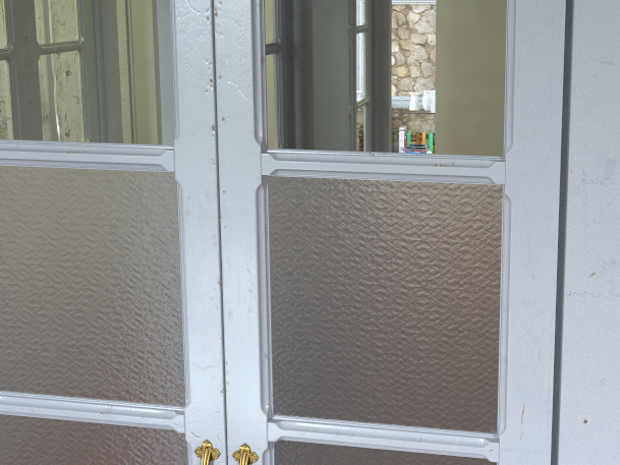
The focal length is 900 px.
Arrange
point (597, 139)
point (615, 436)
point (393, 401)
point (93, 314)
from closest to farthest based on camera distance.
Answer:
point (597, 139)
point (615, 436)
point (393, 401)
point (93, 314)

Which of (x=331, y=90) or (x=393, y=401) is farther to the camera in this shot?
(x=393, y=401)

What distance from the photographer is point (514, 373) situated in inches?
53.0

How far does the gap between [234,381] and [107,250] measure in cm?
29

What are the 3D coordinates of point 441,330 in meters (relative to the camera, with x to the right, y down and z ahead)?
(0.20, 0.15, 1.37)

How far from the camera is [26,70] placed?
4.72 feet

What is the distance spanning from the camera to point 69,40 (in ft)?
4.62

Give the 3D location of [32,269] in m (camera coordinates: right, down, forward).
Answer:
(-0.45, 0.06, 1.53)

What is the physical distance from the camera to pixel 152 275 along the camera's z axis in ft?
4.84

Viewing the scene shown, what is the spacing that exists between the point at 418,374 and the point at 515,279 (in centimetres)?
22

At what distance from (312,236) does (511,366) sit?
0.36 metres

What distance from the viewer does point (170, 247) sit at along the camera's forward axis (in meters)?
1.46

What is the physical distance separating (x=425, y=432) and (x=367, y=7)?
0.66m

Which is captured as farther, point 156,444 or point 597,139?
point 156,444

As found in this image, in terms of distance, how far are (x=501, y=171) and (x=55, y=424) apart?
0.87m

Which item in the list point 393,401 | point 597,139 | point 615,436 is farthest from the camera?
point 393,401

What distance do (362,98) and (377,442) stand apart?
53 centimetres

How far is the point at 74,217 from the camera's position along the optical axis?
149 cm

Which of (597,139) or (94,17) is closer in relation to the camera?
(597,139)

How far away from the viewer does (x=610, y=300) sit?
4.16ft

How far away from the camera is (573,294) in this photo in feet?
4.19

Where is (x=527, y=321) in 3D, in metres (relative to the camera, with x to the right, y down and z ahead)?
(0.32, 0.13, 1.32)

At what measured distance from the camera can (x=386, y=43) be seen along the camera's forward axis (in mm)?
1279
